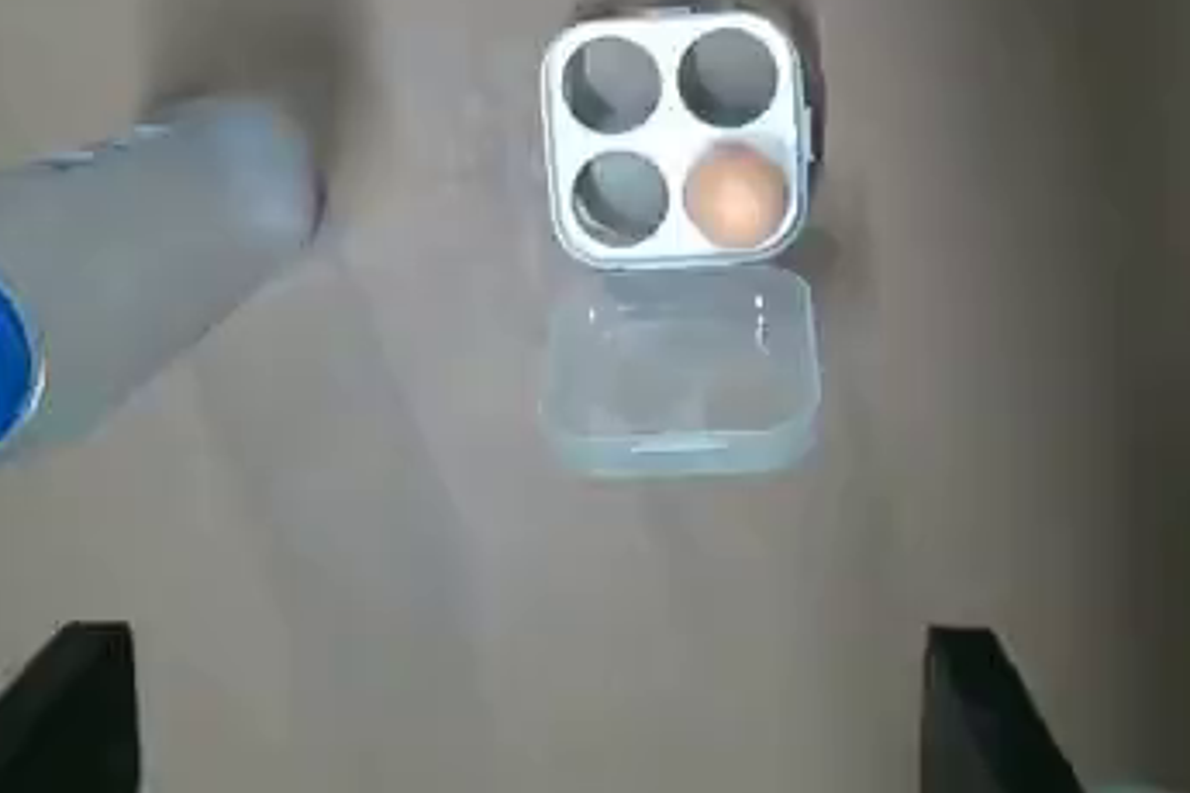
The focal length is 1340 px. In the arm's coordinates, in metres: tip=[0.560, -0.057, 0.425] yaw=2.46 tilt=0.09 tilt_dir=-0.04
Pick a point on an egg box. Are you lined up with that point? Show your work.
Egg box: at (681, 136)
Spot straight below the gripper: (679, 158)
Offset right in the picture ≈ 0.000 m
Offset up in the picture ≈ 0.009 m
Picture right, in the arm's axes = (cos(yaw), sin(yaw)) = (cos(2.46), sin(2.46)) = (-0.777, 0.630)
Picture up, in the arm's axes = (-sin(yaw), cos(yaw)) = (-0.630, -0.777)
Move = offset right × picture right + offset up × picture up = 0.000 × (-0.777, 0.630) + 0.009 × (-0.630, -0.777) = (-0.006, -0.007) m
Target = tip + move = (0.560, -0.057) + (-0.006, -0.007) = (0.554, -0.064) m
Distance to move = √((-0.006)² + (-0.007)²) = 0.009 m
Lined up (within 0.02 m)? 0.009 < 0.02, so yes
